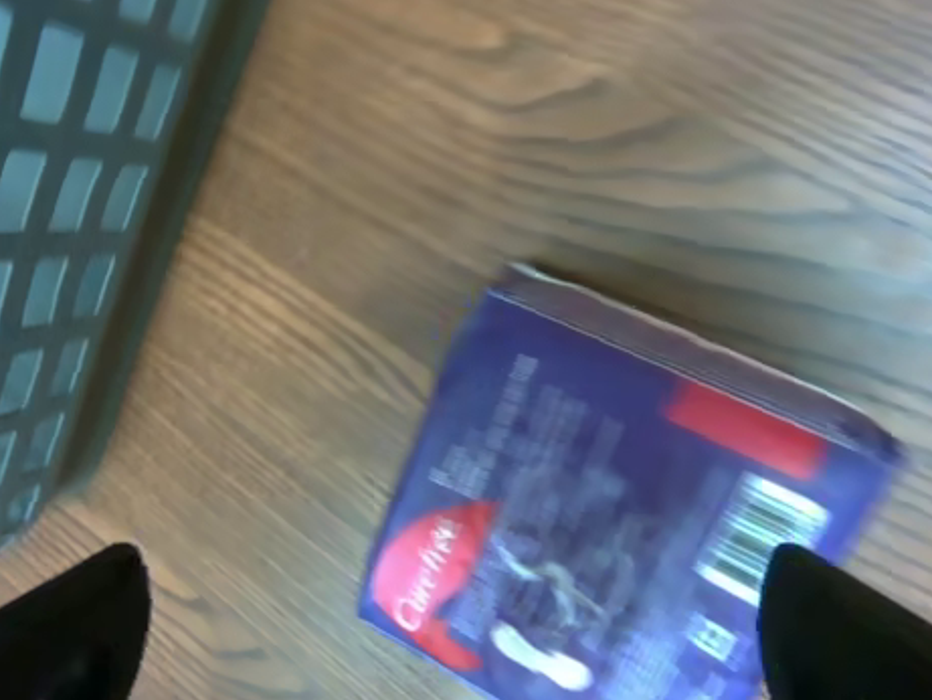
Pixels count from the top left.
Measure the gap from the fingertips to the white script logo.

4.6 inches

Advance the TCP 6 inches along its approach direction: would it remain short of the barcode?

no

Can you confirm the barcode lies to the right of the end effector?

yes

